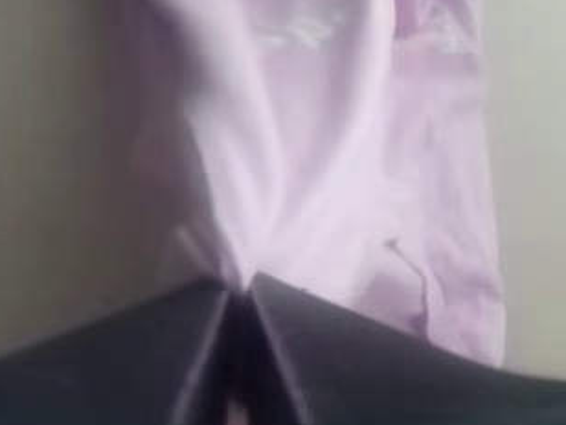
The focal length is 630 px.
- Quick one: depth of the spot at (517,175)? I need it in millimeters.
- 356 millimeters
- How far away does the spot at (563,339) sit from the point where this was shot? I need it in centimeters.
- 33.6 centimeters
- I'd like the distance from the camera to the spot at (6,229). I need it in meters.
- 0.366 meters
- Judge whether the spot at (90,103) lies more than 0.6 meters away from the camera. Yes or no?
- no
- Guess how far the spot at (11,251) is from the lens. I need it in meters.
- 0.363 meters
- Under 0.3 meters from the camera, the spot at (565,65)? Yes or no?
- no
